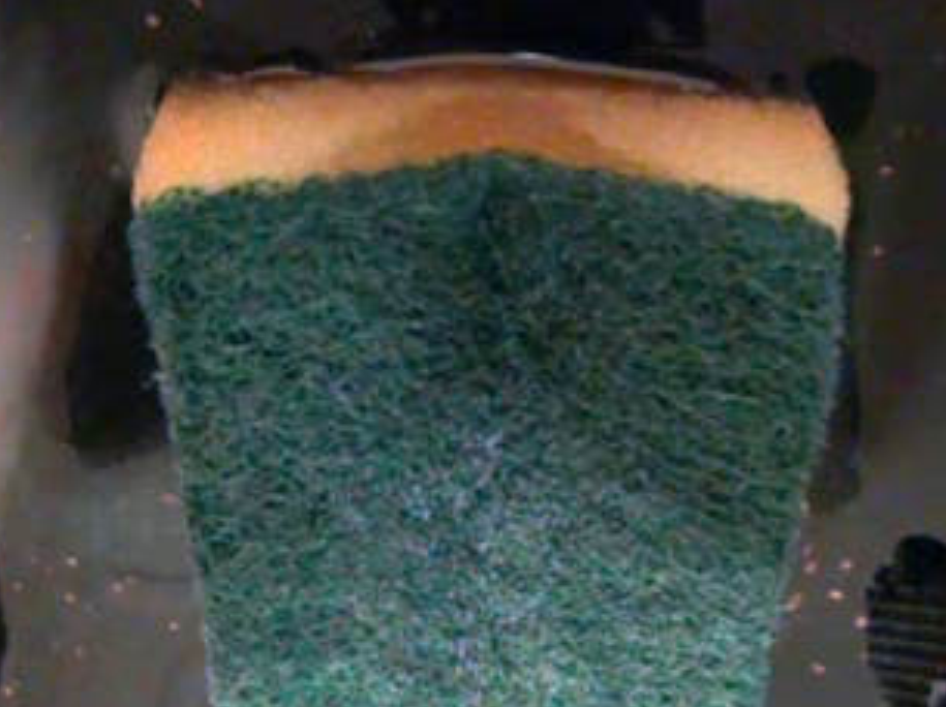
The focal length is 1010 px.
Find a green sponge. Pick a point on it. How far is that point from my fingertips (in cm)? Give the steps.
Where the fingertips would meet: pixel (439, 589), depth ≈ 9.5 cm
Green sponge: pixel (494, 345), depth ≈ 7.4 cm
Ahead = object depth - fingertip depth = 7.4 - 9.5 = -2.1 cm
Right of the fingertips ≈ 0.4 cm
Down from the fingertips ≈ -2.5 cm
Distance = sqrt(ahead^2 + right^2 + down^2) = sqrt((-2.1)^2 + 0.4^2 + (-2.5)^2) = 3.3 cm
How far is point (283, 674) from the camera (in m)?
0.084
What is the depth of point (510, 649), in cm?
8.6
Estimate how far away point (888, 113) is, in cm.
9.2
